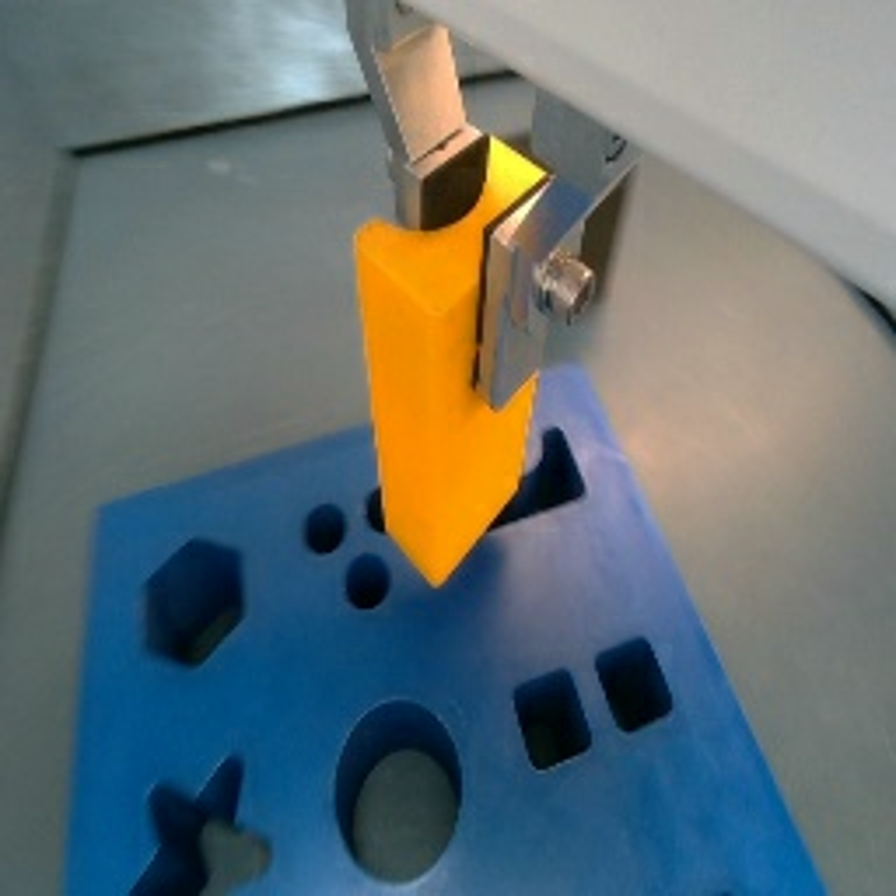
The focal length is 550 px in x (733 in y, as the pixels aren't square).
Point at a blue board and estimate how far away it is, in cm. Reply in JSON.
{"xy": [257, 645], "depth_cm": 20.8}
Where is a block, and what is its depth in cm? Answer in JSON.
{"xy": [449, 463], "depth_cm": 15.7}
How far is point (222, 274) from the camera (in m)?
0.382
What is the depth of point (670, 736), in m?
0.191
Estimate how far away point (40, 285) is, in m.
0.379
